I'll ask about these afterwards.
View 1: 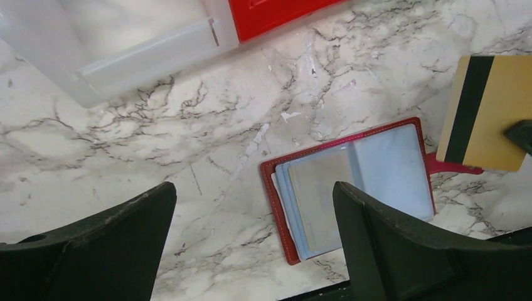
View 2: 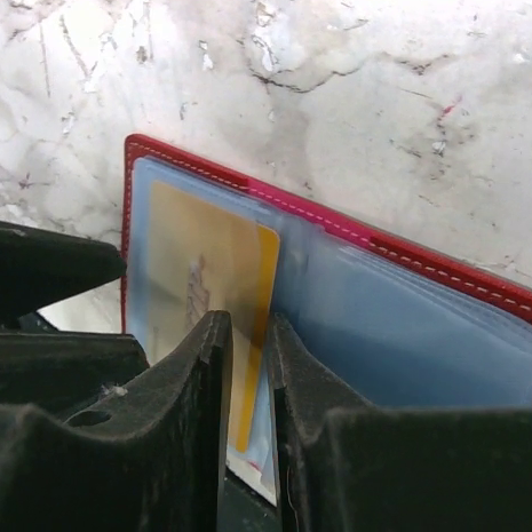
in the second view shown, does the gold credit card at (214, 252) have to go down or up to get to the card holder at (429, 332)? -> down
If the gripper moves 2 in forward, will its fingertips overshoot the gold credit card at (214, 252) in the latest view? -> yes
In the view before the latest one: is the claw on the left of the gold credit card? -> yes
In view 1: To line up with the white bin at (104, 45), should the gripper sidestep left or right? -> left
